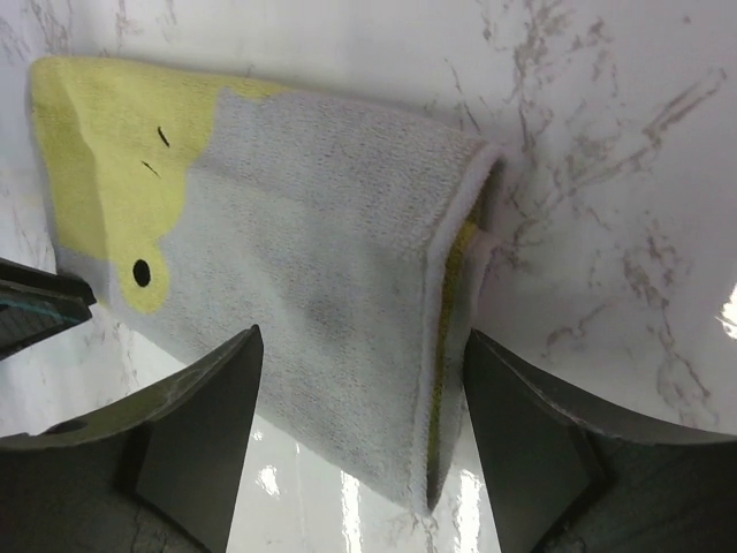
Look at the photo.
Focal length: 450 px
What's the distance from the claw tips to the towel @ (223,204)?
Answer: 7.7 centimetres.
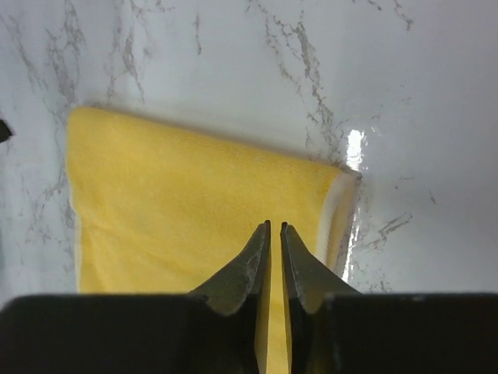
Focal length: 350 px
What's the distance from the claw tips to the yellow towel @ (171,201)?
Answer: 12.1 centimetres.
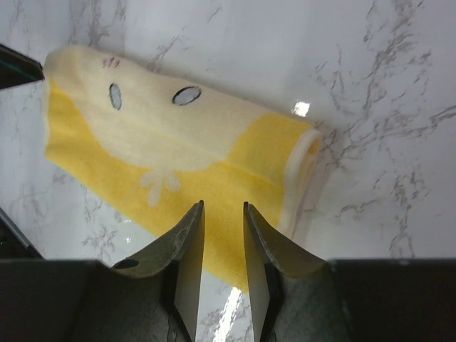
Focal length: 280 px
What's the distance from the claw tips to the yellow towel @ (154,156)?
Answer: 9.4 centimetres.
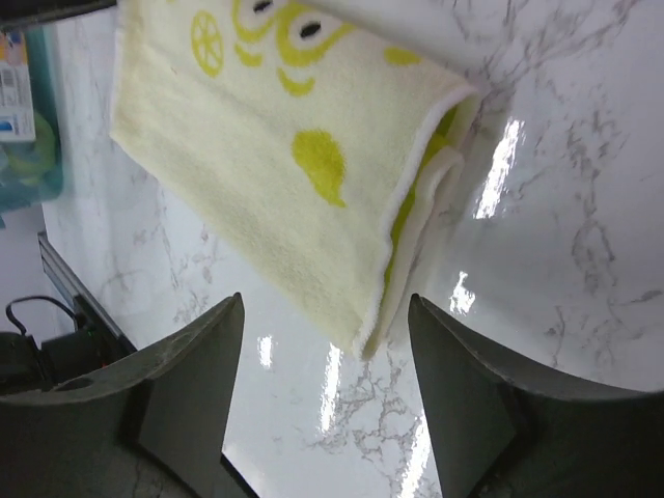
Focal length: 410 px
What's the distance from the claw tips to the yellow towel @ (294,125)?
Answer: 8.0 centimetres.
